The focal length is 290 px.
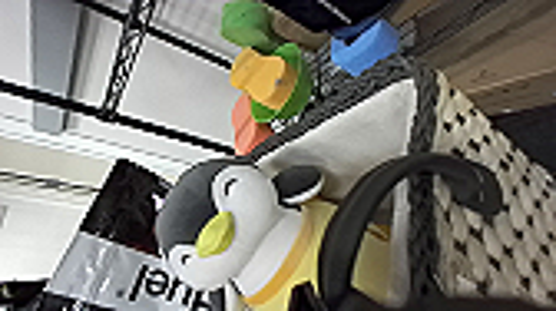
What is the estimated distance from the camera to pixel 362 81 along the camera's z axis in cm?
22.1

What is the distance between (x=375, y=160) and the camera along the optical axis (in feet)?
0.917

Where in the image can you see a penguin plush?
(226,226)

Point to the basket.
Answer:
(488, 223)

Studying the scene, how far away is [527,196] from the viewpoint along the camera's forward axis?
0.213m

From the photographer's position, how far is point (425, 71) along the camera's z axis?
0.196 meters

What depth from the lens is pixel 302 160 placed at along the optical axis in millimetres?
305

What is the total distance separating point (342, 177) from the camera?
31.3 centimetres
